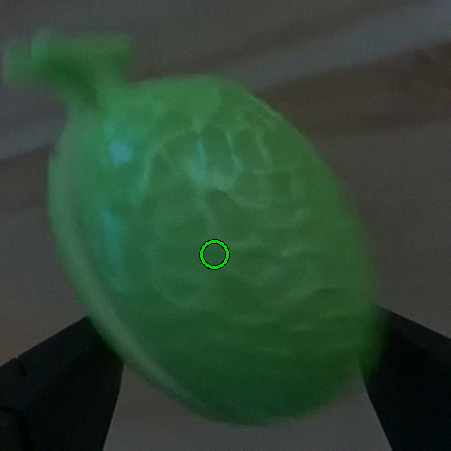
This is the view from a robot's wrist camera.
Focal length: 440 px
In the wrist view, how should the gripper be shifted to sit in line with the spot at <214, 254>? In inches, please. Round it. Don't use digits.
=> Left by zero inches; up by one inch.
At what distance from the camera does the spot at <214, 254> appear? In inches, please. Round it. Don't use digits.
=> Three inches.
